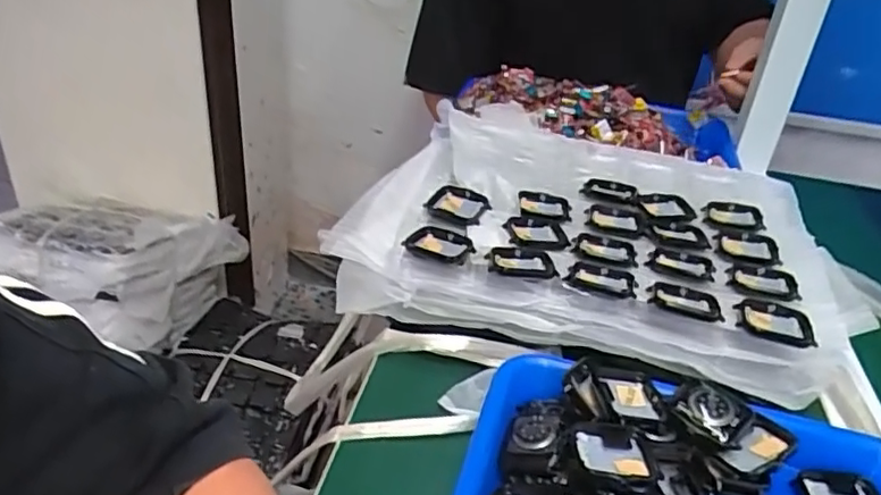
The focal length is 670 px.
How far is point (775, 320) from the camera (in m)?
0.441
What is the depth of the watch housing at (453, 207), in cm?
54.7
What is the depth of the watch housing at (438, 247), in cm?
49.3
